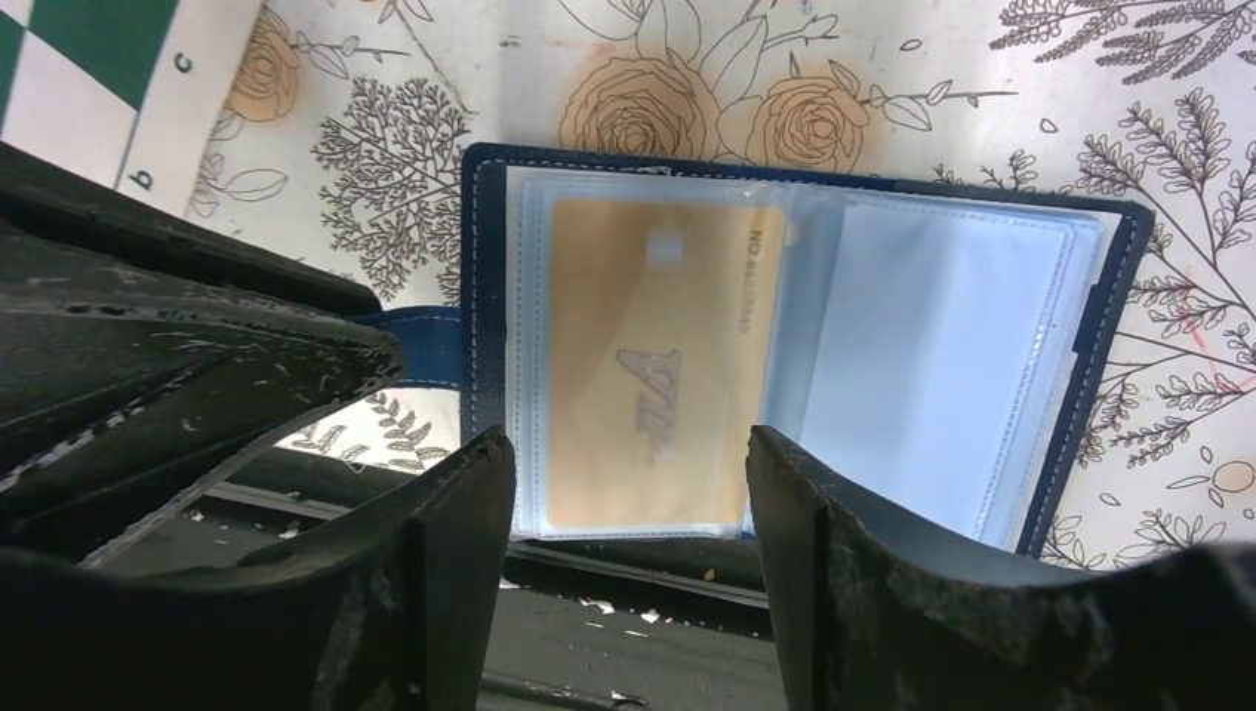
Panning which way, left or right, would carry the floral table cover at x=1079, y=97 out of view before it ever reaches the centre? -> left
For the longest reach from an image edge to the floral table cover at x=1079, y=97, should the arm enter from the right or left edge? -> left
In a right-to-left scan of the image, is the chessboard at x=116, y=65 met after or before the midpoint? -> after
